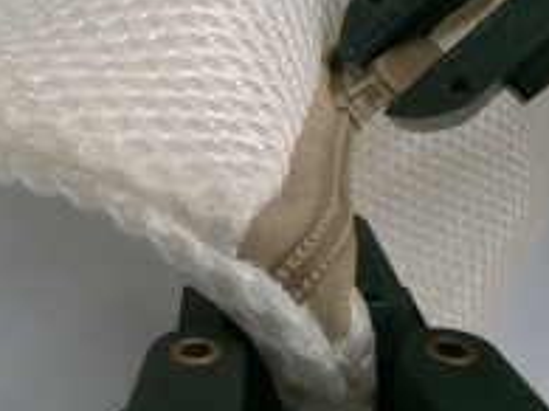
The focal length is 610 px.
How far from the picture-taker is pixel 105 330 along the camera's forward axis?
0.11 meters

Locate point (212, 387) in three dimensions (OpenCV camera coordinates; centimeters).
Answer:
(-0.7, 1.9, 6.4)

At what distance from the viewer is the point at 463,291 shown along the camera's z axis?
6.68 inches

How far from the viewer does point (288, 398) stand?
0.08 meters

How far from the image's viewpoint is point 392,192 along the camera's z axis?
0.571ft

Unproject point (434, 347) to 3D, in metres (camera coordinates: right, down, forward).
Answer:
(0.018, 0.016, 0.069)

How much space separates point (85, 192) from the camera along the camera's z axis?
7.6 centimetres

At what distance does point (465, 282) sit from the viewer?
0.17 metres

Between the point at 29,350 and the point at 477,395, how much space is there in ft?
0.27

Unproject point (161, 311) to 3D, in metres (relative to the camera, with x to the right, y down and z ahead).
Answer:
(-0.022, 0.020, 0.116)

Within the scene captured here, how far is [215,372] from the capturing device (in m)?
0.07

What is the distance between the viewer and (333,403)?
0.247 ft

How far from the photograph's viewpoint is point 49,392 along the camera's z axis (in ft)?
0.35
